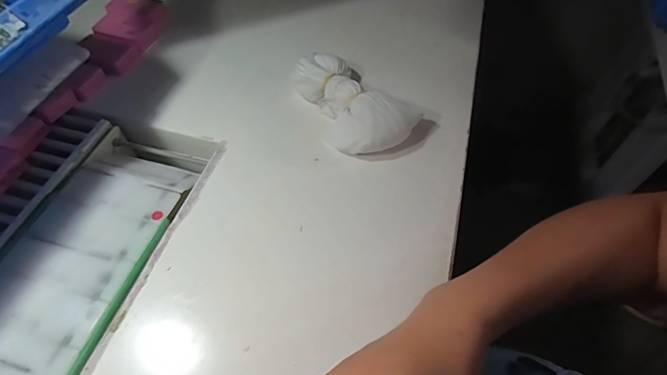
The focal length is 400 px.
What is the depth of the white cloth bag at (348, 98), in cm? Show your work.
Edges: (297, 64), (409, 136)
Physical size ≈ 14.9 cm
Size in pixels = √((409 − 297)² + (136 − 64)²) = 133 px
Depth = focal length × physical size / size in pixels = 400 × 14.9 / 133 = 44.8 cm
